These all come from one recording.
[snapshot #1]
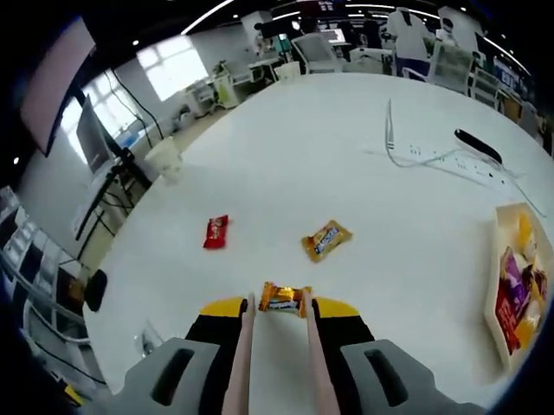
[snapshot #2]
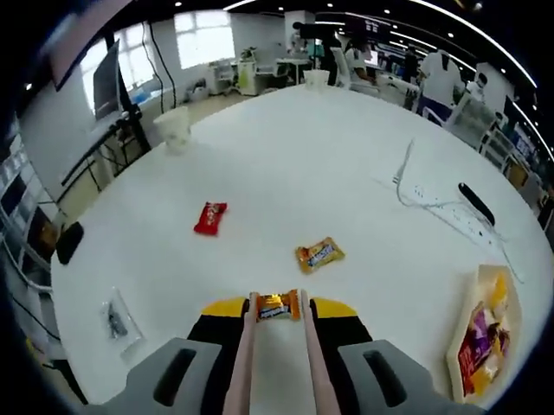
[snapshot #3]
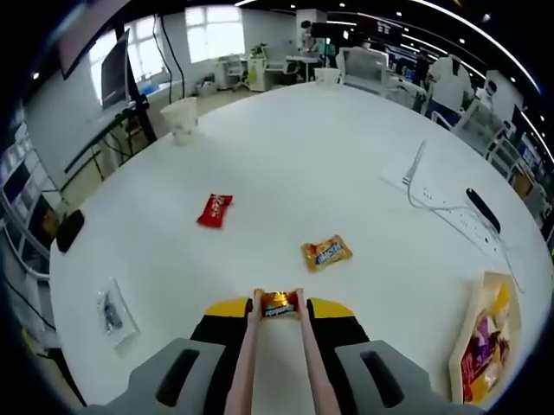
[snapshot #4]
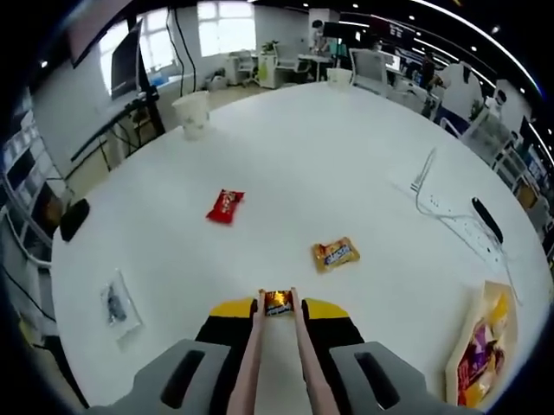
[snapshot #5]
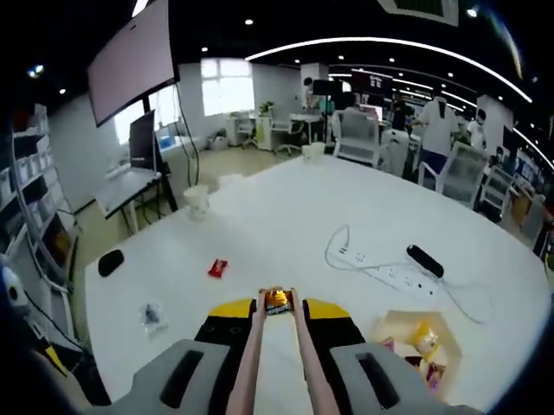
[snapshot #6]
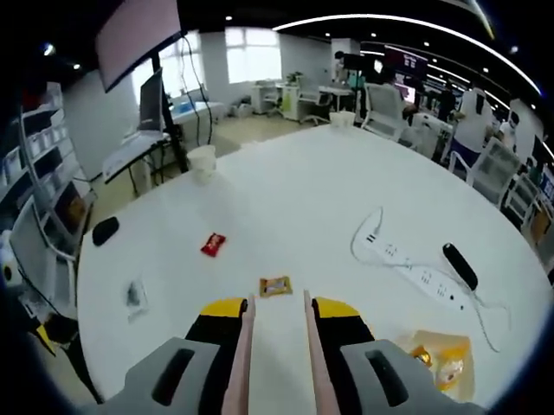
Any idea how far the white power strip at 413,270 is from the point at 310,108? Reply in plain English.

Roughly 390.3 cm.

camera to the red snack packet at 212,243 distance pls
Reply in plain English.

It's 28.7 cm away.

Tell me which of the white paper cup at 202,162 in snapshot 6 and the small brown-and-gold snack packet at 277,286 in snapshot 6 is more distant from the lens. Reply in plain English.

It's the white paper cup.

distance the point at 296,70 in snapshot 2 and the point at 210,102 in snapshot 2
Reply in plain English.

It's about 189.5 cm.

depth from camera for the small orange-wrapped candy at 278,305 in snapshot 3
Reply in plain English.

The camera is 12.3 cm from the small orange-wrapped candy at 278,305 in snapshot 3.

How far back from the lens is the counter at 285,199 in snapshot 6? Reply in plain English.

It's roughly 38.1 cm from the lens.

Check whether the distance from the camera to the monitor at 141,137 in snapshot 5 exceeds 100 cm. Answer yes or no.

No

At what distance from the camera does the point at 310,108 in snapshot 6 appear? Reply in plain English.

The point at 310,108 in snapshot 6 sits about 335.8 cm away.

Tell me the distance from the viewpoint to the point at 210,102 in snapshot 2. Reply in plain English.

That's 317.4 cm.

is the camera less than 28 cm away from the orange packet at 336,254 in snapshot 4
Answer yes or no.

Yes

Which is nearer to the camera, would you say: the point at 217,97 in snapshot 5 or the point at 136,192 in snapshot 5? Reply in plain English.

That's the point at 136,192 in snapshot 5.

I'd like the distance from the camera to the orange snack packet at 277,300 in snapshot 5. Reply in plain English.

It's 11.5 cm away.

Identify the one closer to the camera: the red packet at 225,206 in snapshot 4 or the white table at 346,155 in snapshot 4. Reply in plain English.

The red packet is closer to the camera.

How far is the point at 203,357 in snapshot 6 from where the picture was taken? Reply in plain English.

Roughly 4.5 cm.

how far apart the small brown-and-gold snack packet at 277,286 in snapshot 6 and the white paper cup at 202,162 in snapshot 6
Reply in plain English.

Somewhere around 32.9 cm.

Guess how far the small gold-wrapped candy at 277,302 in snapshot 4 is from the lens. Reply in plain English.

That's 12.6 cm.

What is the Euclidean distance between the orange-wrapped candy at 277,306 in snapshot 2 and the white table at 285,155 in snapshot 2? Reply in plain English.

Around 22.8 cm, point to point.

